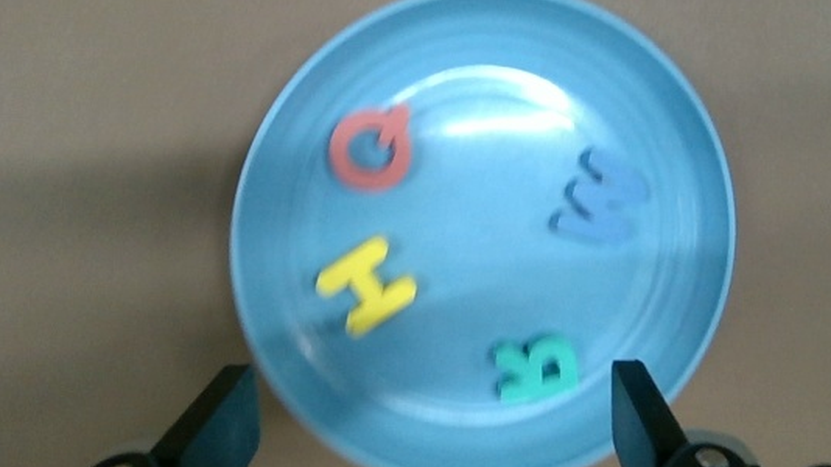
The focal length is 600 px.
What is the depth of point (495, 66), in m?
0.246
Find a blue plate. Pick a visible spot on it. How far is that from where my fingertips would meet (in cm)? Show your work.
Where the fingertips would meet: pixel (435, 369), depth ≈ 16.4 cm
Blue plate: pixel (483, 214), depth ≈ 25.1 cm
Forward = object depth - fingertip depth = 25.1 - 16.4 = 8.7 cm
Right of the fingertips ≈ 1.4 cm
Down from the fingertips ≈ -3.3 cm
Total distance = √(forward² + right² + down²) = √(8.7² + 1.4² + (-3.3)²) = 9.4 cm
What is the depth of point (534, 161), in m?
0.252
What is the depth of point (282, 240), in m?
0.232
